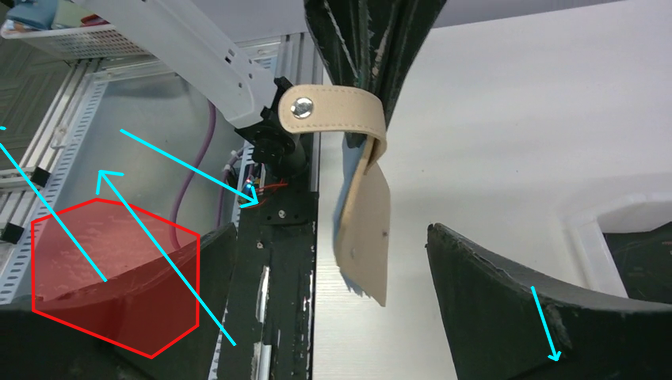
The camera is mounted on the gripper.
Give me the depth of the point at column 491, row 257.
4.0 inches
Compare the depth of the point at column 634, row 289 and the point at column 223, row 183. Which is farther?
the point at column 223, row 183
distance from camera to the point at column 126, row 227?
21.1 inches
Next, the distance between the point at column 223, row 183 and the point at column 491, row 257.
19.3 inches
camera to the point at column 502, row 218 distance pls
17.2 inches
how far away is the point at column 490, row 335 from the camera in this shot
3.5 inches
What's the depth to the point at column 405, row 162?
19.8 inches
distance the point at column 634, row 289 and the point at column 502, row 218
5.7 inches
